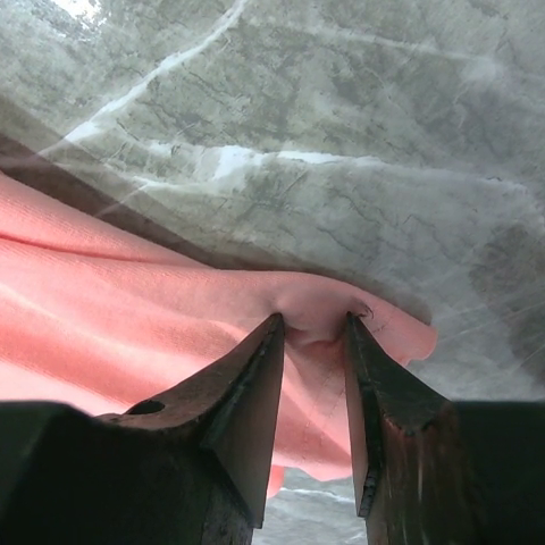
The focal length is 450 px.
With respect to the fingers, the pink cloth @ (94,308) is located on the left.
